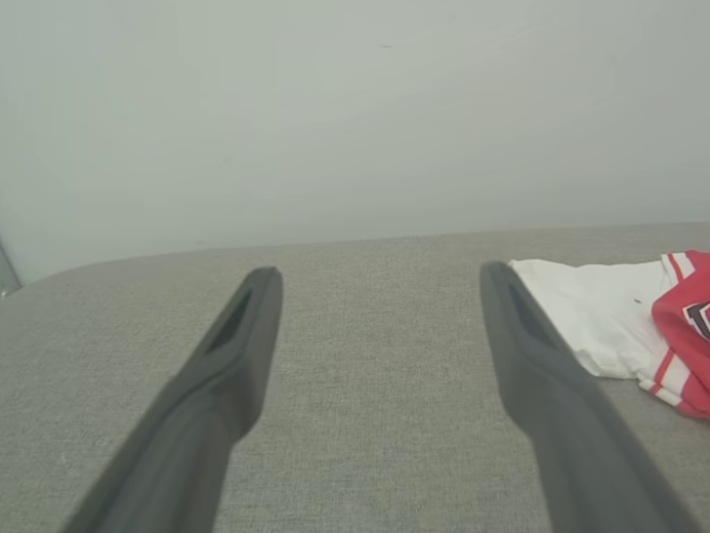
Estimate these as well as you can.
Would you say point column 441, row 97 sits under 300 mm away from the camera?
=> No.
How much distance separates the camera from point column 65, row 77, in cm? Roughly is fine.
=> 61 cm.
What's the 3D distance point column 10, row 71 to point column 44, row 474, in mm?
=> 535 mm.
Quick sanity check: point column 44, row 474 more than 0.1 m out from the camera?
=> Yes.
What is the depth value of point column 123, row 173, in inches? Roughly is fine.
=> 26 in.
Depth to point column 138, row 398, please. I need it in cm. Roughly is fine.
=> 32 cm.
